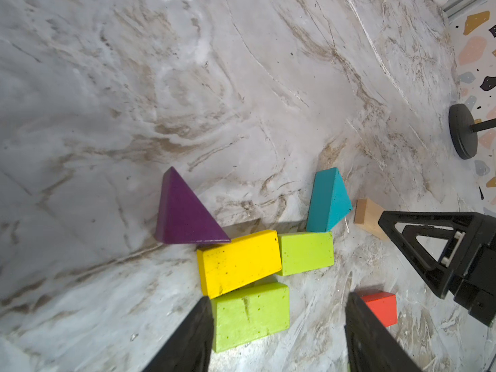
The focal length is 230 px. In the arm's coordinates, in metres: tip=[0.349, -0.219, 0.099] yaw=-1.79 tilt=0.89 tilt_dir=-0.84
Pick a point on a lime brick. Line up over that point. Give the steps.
Lime brick: at (251, 317)
Where the gripper would land: (216, 276)
Gap right in the picture ~ 0.027 m
Gap up in the picture ~ -0.028 m
Picture right, in the arm's axes = (cos(yaw), sin(yaw)) = (cos(-1.79), sin(-1.79)) = (-0.217, -0.976)
Picture up, in the arm's axes = (-sin(yaw), cos(yaw)) = (0.976, -0.217)
Move = gap right * picture right + gap up * picture up = 0.027 * (-0.217, -0.976) + (-0.028) * (0.976, -0.217) = (-0.033, -0.020) m
New position = tip + move = (0.349, -0.219) + (-0.033, -0.020) = (0.316, -0.239) m
Distance to move = sqrt((-0.033)**2 + (-0.020)**2) = 0.039 m
Lined up to begin with (within 0.02 m)? 0.039 >= 0.02, so no
